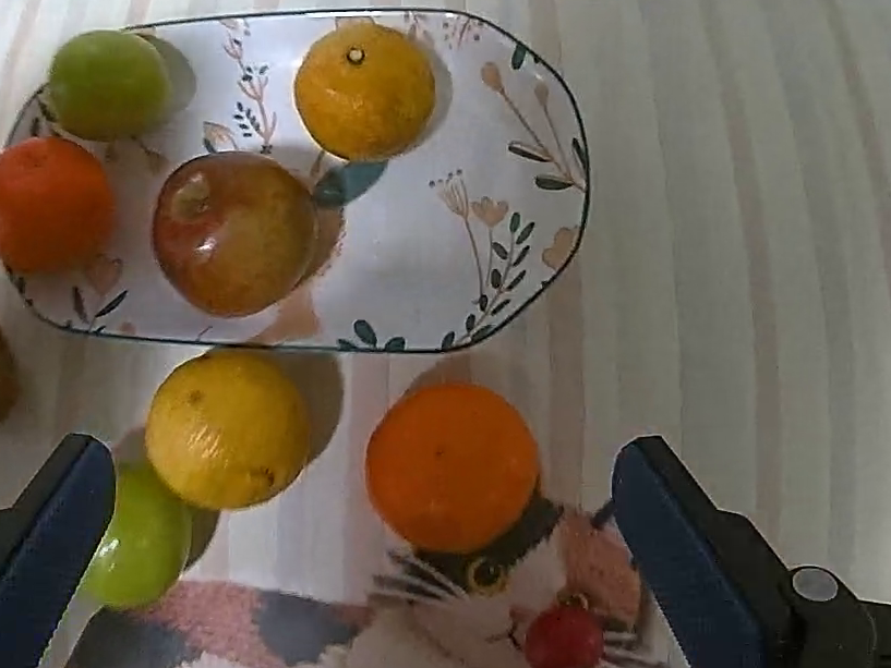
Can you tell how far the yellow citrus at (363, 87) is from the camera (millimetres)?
Approximately 253 millimetres.
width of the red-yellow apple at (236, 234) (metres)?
Around 0.06 metres across.
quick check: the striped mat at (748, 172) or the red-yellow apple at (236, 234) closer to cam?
I'd say the red-yellow apple.
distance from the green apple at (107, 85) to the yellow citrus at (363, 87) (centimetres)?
About 12 centimetres, straight-line.
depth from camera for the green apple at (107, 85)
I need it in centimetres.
Roughly 28 centimetres.
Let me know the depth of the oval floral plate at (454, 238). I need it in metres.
About 0.29 metres.
